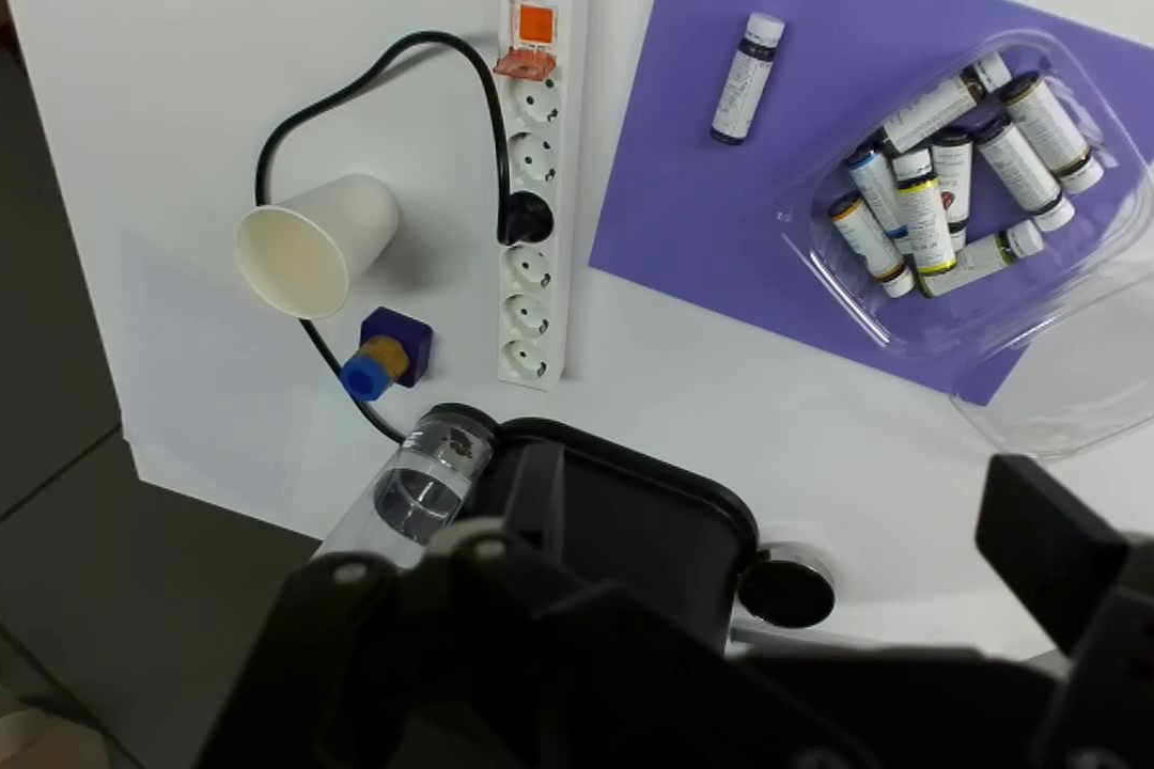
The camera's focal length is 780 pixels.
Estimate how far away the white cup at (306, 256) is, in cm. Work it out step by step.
Actual span ≈ 12.2 cm
Opposite edges: (245, 278), (398, 224)
Apparent span = √((398 - 245)² + (278 - 224)²) = 162 px
Depth = focal length · actual span / apparent span = 780 · 12.2 / 162 = 58.7 cm
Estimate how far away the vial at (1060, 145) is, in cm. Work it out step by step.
Actual span ≈ 8.3 cm
Opposite edges: (1014, 80), (1090, 186)
Apparent span = √((1090 - 1014)² + (186 - 80)²) = 130 px
Depth = focal length · actual span / apparent span = 780 · 8.3 / 130 = 49.8 cm
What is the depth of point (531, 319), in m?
0.64
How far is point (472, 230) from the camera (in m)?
0.64
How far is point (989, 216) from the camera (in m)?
0.53
